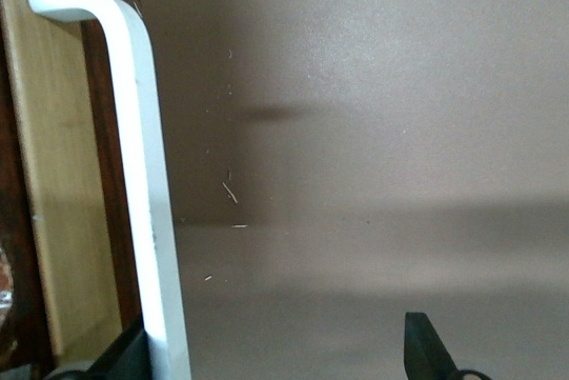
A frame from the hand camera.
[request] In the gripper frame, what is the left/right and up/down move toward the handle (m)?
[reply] Jog 0.068 m left and 0.117 m up.
